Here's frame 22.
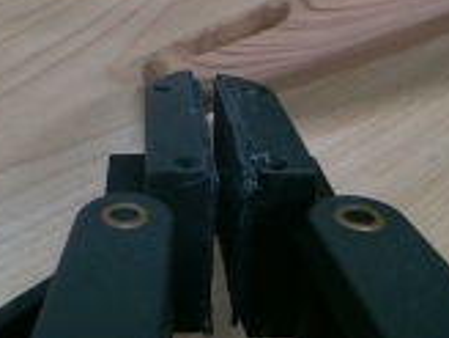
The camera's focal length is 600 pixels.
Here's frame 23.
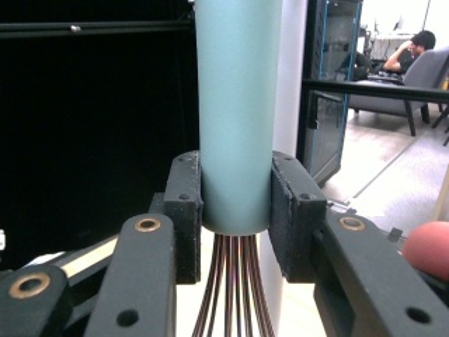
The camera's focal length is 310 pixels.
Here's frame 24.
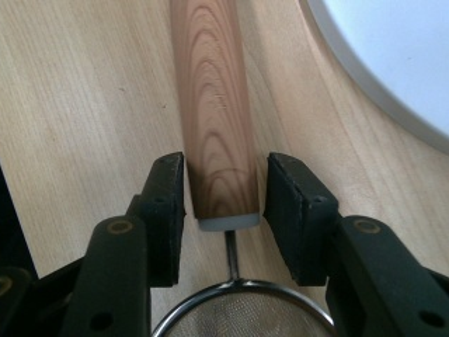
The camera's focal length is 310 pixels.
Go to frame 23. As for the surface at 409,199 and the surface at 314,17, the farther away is the surface at 409,199.
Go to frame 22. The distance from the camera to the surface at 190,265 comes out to 0.077 m.
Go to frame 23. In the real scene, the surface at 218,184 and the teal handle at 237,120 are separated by 0.020 m, point to point.
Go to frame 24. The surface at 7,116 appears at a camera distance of 0.126 m.
